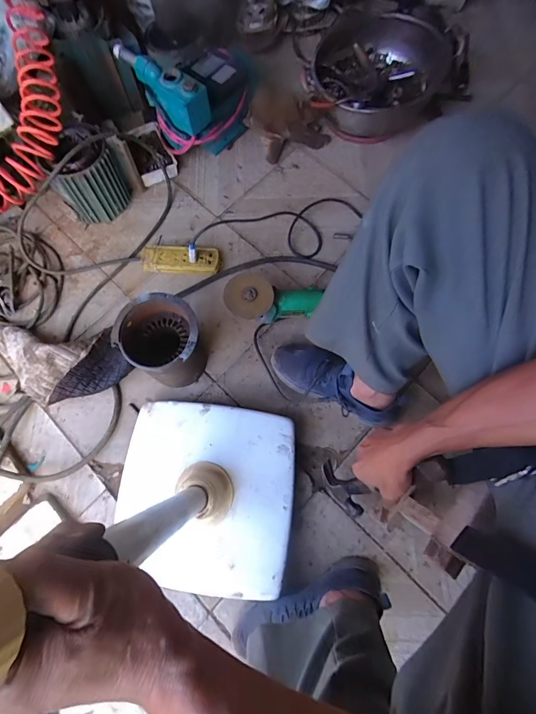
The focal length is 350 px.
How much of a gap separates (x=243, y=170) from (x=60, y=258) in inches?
20.93

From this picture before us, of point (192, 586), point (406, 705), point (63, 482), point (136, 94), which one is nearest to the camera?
point (406, 705)

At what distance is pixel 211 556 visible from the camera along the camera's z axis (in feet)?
2.02

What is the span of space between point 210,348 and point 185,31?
0.88 m

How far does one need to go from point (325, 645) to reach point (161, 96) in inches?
39.52

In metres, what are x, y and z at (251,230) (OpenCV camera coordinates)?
(-0.046, -0.323, 0.867)

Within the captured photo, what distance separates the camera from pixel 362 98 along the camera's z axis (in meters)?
0.80

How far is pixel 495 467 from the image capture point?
42.3cm

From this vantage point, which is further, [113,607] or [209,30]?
[209,30]

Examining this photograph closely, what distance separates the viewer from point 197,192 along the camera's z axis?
34.85 inches

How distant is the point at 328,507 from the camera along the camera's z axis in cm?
70.2

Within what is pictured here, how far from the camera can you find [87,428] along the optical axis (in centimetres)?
72.3

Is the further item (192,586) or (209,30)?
(209,30)

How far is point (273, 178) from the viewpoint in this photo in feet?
3.00

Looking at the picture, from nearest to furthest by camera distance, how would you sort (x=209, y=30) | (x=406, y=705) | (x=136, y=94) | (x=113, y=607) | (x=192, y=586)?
(x=113, y=607)
(x=406, y=705)
(x=192, y=586)
(x=136, y=94)
(x=209, y=30)

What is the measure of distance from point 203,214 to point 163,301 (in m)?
0.38

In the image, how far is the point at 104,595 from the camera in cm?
18.2

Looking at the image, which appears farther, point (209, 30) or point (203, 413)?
point (209, 30)

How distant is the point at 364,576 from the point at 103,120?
1.24m

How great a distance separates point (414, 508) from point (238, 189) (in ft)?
2.72

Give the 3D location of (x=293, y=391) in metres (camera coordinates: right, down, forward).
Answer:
(0.050, 0.072, 0.752)

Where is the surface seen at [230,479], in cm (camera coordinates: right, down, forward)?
(-7.3, 22.3, 64.3)

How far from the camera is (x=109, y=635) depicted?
0.17 metres
